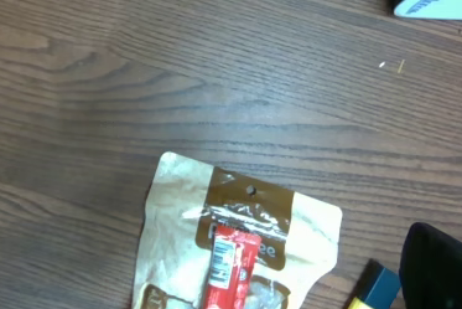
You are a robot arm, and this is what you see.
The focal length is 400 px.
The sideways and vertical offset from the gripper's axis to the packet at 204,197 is 0.019m to the right and 0.132m down.
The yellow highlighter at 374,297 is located 0.291m from the end effector's fingertips.
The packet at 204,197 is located 0.224m from the end effector's fingertips.
